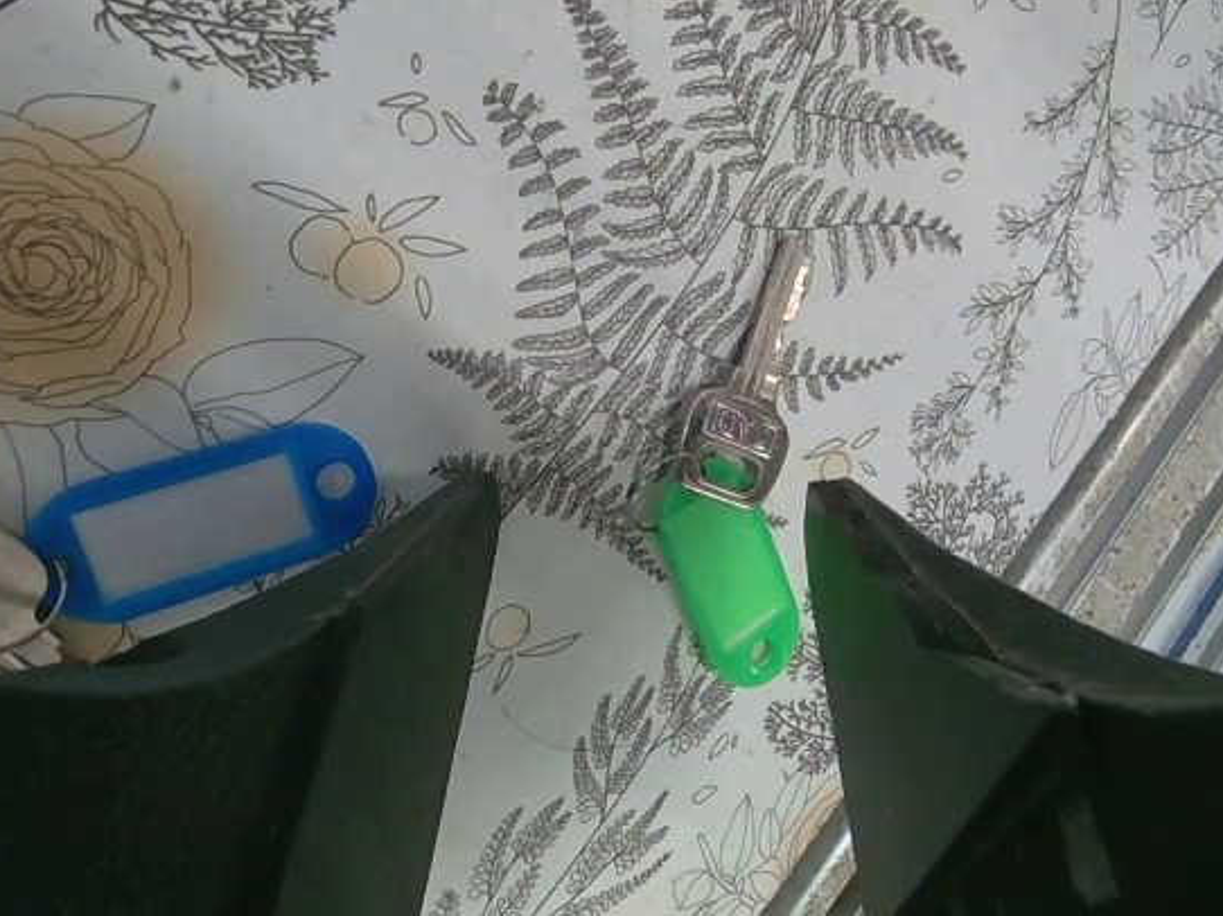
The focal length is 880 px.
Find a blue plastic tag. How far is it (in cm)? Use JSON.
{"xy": [150, 538], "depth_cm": 12.8}
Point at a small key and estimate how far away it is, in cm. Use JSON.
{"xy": [732, 420], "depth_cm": 16.6}
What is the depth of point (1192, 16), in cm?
21.5
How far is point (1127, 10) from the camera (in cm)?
20.5
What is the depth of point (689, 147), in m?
0.161
